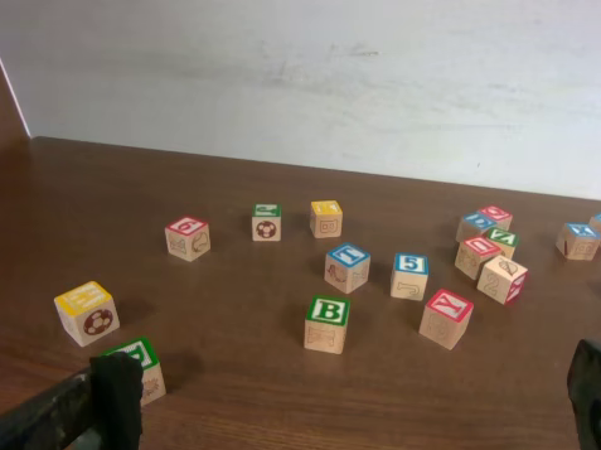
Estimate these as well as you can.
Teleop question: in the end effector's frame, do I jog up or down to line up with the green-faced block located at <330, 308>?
Down.

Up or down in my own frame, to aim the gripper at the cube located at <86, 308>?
Down.

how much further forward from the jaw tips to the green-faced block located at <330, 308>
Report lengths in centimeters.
18.9 cm.

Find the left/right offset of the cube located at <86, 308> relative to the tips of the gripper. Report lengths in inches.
7.4 in left.

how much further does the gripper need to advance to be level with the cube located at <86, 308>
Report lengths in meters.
0.170 m.

